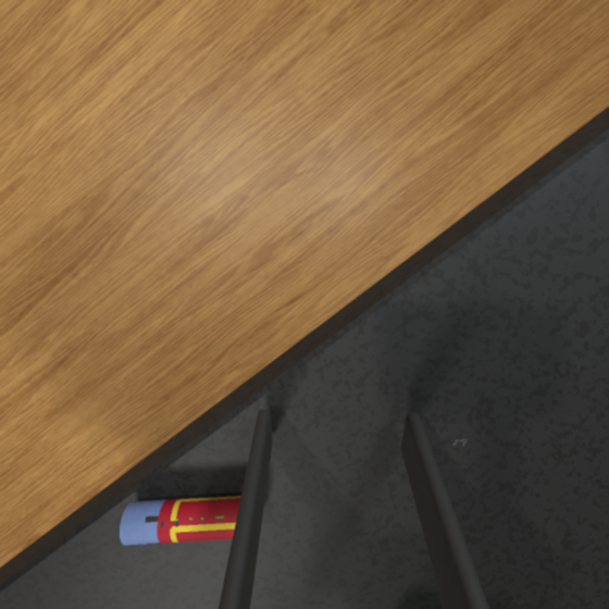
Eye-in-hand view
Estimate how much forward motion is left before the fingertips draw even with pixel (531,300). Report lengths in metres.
~0.021 m.
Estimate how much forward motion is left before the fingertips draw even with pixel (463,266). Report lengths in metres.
~0.023 m.
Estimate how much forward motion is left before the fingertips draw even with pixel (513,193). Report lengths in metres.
~0.040 m.
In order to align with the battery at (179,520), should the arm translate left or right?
Left.
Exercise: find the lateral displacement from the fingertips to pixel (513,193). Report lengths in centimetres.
Right 6.4 cm.
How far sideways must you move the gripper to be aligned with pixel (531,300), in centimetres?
Right 7.0 cm.
